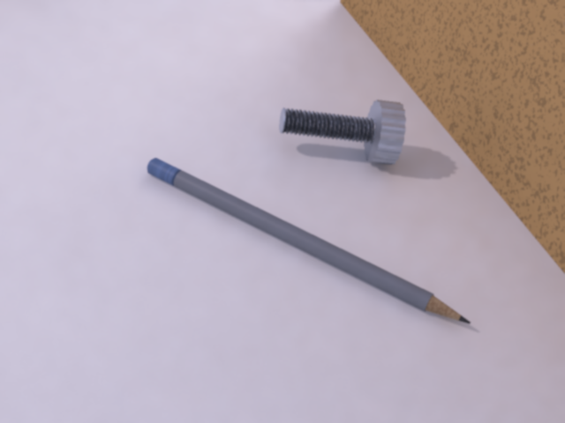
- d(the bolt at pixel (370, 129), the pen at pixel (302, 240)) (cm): 8
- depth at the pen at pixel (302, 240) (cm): 34
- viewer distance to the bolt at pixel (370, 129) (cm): 40
